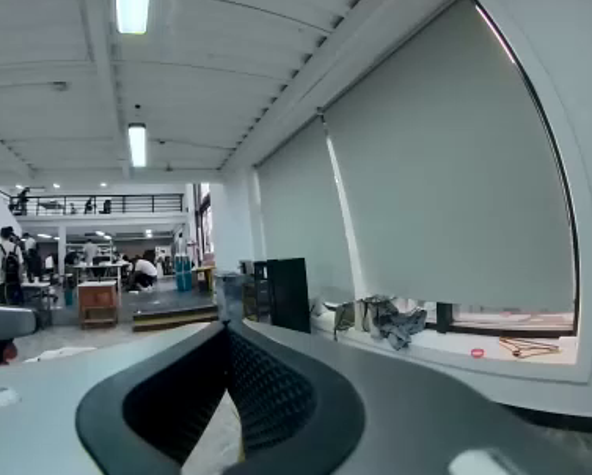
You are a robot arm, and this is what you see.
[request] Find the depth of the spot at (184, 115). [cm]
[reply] ~248.6 cm
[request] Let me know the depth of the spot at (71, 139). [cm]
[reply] ~214.3 cm
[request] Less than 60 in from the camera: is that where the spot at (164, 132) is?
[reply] no
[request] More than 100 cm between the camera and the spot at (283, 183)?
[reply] yes
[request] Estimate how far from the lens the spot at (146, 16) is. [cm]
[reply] ~80.4 cm
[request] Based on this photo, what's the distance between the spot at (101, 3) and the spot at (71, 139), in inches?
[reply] ~96.0 in
